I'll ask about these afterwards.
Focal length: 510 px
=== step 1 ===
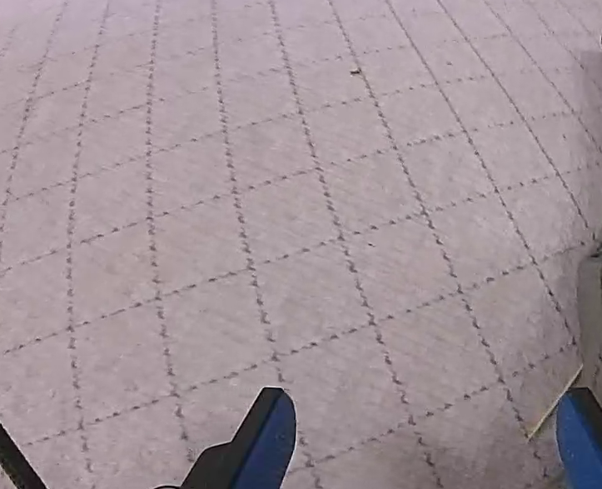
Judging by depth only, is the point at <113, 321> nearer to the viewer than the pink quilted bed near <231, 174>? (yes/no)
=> yes
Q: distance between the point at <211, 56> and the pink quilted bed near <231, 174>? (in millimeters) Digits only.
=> 86
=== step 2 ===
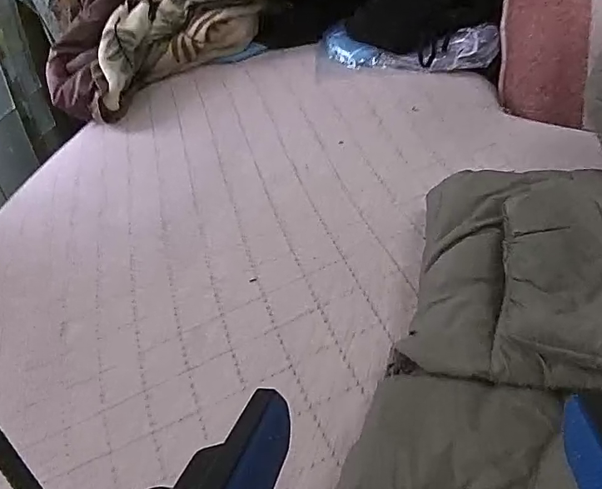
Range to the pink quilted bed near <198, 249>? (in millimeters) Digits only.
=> 444
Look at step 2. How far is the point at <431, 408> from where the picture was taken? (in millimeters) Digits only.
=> 254
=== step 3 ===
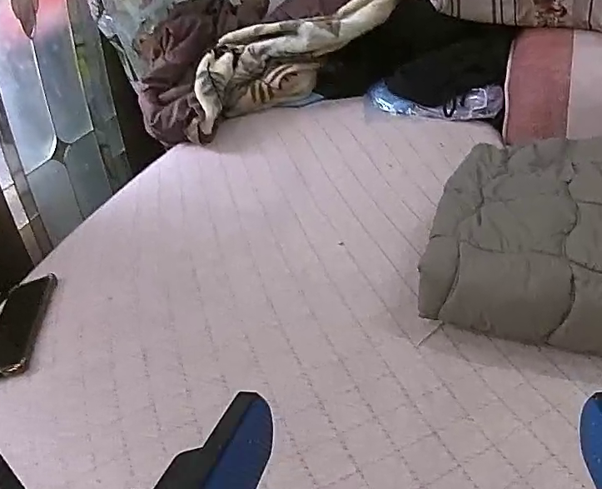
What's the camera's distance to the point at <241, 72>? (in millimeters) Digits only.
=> 896
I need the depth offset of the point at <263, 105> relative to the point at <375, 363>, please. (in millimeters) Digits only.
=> 494
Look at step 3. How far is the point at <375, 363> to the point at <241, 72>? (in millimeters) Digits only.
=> 644
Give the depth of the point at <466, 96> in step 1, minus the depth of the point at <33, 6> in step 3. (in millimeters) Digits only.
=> -650
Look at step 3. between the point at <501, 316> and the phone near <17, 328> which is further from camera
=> phone near <17, 328>
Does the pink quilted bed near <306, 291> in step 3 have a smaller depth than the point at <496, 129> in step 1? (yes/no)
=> no
